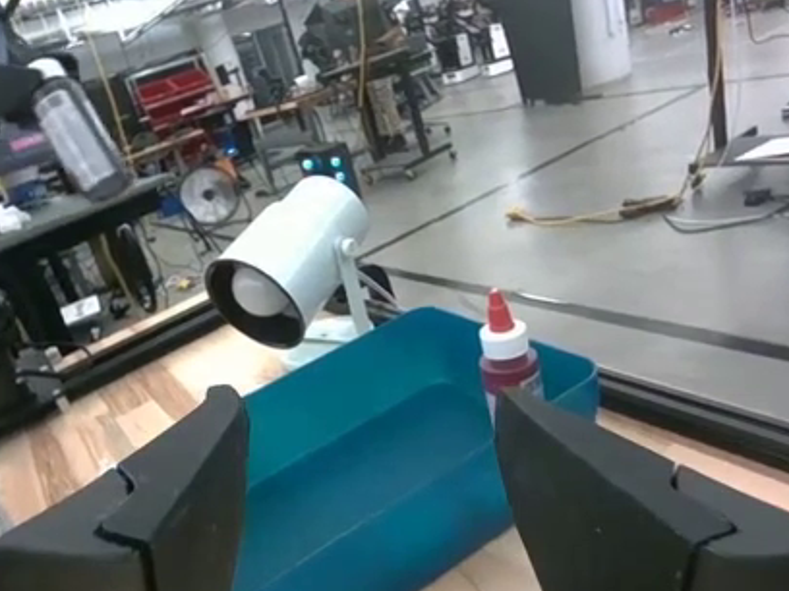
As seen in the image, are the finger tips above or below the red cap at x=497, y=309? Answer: below
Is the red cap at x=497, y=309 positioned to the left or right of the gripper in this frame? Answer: right
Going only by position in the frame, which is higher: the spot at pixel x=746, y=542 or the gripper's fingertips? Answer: the gripper's fingertips
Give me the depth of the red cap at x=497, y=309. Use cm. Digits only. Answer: 37.6
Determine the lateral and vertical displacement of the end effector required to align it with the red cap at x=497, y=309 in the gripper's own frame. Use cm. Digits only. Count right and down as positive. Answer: 9.9, 8.0
